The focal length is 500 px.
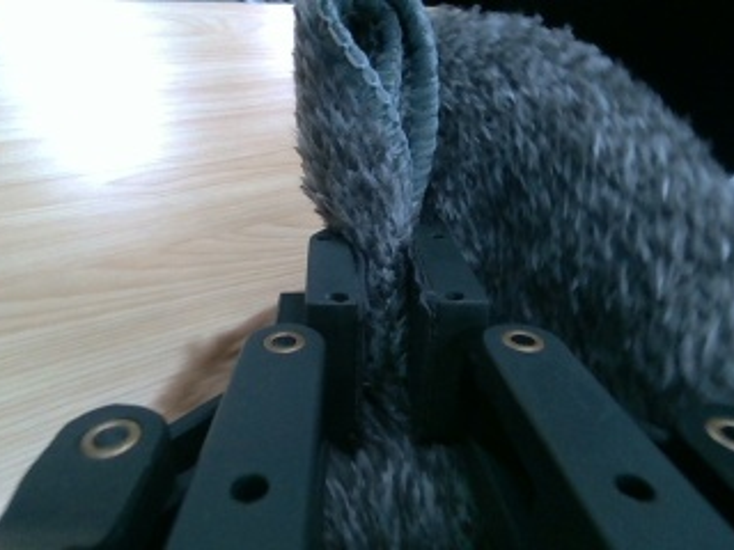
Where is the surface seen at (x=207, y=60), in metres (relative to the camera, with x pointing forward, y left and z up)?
(0.377, 0.123, 0.165)

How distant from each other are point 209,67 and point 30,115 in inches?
5.34

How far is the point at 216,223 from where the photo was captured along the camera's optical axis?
0.271 meters

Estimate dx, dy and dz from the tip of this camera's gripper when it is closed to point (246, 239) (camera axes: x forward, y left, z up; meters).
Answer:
(0.163, 0.066, 0.015)

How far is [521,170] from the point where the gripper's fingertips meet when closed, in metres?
0.046

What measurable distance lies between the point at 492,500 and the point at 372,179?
62 millimetres

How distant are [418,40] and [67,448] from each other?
0.100 meters

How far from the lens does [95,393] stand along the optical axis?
19.3 centimetres

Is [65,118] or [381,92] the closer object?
[381,92]

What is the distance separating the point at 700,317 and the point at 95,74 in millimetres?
363

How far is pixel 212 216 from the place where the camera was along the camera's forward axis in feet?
0.898

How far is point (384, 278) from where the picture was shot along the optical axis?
10.3cm

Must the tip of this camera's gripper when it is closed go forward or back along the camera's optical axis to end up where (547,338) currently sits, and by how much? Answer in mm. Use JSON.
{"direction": "back", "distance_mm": 28}

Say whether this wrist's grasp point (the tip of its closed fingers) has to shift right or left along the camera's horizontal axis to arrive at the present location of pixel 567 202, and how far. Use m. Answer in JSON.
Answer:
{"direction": "right", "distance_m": 0.046}

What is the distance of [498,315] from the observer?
5.05 inches

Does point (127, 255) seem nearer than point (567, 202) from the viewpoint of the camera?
No

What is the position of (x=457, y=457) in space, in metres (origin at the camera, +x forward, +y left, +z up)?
(0.091, -0.016, -0.033)

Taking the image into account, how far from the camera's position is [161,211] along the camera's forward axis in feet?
0.868

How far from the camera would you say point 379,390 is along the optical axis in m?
0.099

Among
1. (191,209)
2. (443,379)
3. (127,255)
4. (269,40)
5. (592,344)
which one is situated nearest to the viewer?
(443,379)

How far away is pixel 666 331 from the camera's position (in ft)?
0.329

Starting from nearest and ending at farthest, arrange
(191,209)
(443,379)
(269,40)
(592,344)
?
(443,379), (592,344), (191,209), (269,40)

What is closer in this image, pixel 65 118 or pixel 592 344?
pixel 592 344

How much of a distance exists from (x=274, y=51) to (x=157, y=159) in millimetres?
182

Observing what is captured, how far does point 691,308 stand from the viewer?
0.327 ft

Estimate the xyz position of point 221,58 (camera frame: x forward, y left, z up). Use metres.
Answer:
(0.386, 0.115, 0.171)

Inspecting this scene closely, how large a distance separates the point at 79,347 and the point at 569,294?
190 mm
